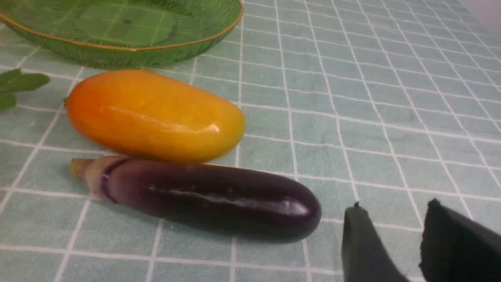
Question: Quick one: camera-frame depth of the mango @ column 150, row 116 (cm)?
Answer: approx. 22.7 cm

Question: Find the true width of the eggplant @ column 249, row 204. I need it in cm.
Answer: approx. 3.7 cm

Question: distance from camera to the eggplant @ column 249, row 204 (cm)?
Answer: approx. 20.0 cm

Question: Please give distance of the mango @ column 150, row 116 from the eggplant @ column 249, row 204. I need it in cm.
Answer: approx. 8.6 cm

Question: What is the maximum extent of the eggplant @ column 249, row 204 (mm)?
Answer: approx. 163 mm

